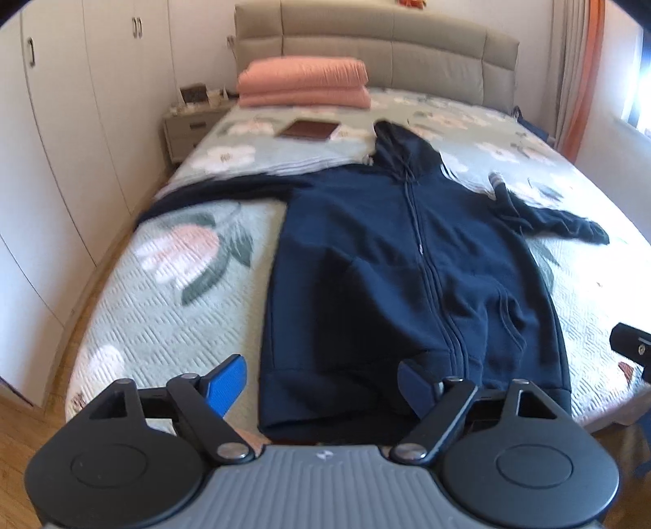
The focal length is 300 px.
Camera-to-surface at column 427, row 123 range in cm? A rough figure will do. Don't use digits.

one hundred fourteen centimetres

How far back from the lens is the surface at column 191, row 342 in cm? A rough figure will do. Don't use digits.

forty-five centimetres

Tell me how far into the scene the surface at column 490, row 352 sits, measured from the camera. [cm] A rough figure will do. Don't use digits.

forty-two centimetres

For this image, determine the depth of the surface at column 472, row 57. [cm] A rough figure will do. Don't use digits.

one hundred thirty-nine centimetres

